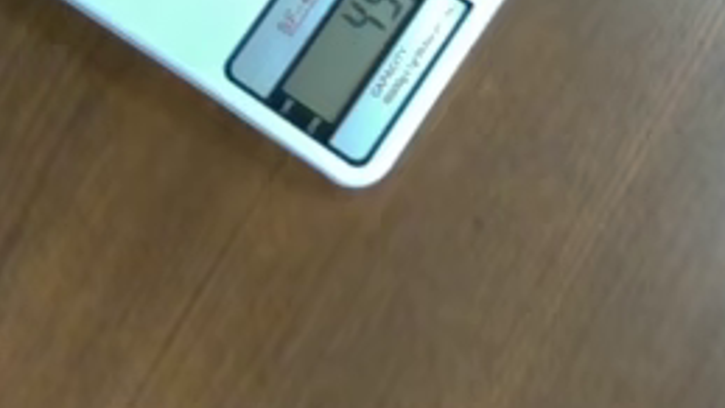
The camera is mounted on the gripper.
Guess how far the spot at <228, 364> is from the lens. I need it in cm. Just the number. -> 29.6
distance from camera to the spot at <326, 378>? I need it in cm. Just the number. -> 29.8
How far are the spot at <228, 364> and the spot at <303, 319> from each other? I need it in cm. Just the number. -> 2.9
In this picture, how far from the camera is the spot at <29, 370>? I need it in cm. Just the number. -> 29.1
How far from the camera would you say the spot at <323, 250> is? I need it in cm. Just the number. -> 30.4
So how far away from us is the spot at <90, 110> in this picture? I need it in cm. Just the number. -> 30.5
